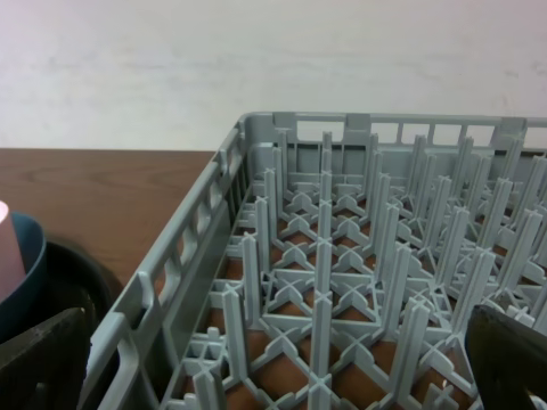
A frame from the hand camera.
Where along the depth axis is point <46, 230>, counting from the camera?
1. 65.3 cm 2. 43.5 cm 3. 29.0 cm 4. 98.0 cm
2
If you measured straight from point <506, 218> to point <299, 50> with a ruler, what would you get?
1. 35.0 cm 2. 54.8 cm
1
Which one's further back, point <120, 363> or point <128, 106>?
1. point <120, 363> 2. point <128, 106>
2
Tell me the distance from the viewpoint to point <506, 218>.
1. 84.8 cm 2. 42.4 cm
2
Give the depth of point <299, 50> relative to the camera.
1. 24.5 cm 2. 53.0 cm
2
